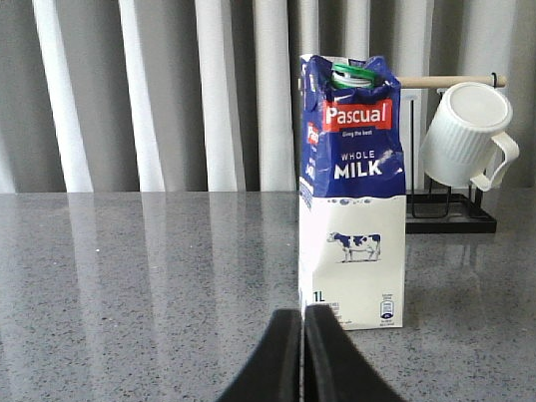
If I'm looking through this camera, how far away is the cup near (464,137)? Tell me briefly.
In camera coordinates, the cup near (464,137) has a depth of 52.0 cm.
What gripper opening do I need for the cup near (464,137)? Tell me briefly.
A gripper closing on the cup near (464,137) needs an opening of about 9.8 cm.
